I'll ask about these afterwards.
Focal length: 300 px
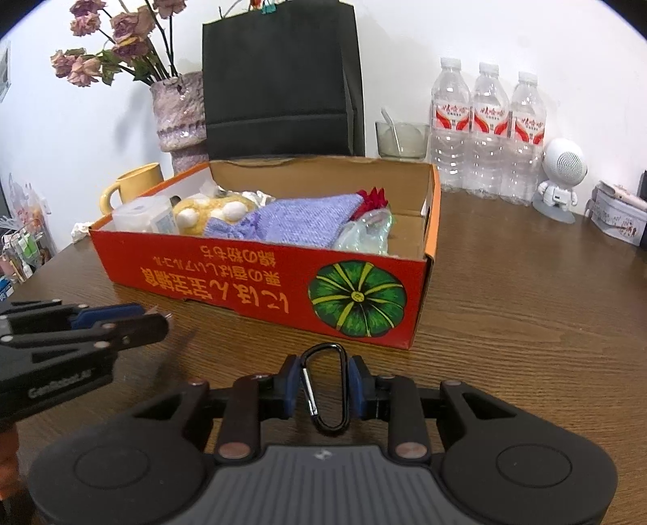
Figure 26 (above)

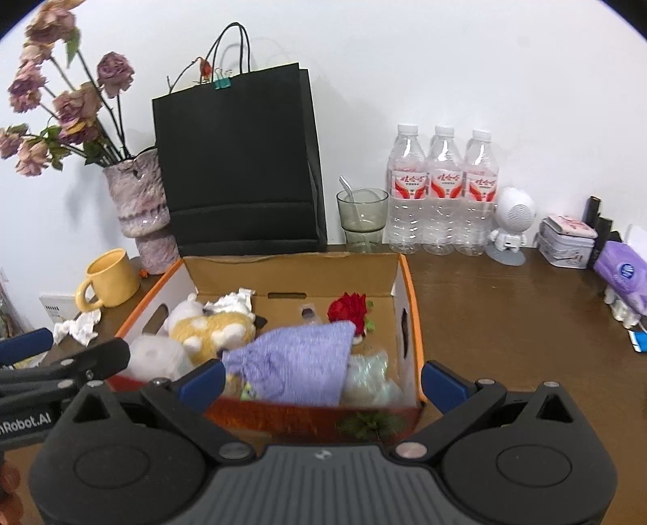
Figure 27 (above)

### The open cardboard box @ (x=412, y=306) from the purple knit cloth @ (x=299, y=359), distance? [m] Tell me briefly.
Roughly 0.126 metres in a straight line.

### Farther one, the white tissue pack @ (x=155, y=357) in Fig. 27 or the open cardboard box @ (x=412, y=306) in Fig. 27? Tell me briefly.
The open cardboard box, I'd say.

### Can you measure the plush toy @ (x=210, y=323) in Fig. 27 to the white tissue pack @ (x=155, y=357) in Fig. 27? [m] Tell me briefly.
0.090 metres or so.

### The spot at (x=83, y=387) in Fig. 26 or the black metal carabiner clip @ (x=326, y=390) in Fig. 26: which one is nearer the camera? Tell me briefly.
The spot at (x=83, y=387) in Fig. 26 is closer to the camera.

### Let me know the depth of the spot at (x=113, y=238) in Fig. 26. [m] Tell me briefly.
Estimated at 0.231 metres.

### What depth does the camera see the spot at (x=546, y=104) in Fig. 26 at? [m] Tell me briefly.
The spot at (x=546, y=104) in Fig. 26 sits about 0.326 metres away.

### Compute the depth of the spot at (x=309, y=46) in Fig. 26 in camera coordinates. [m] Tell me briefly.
It's 0.318 metres away.

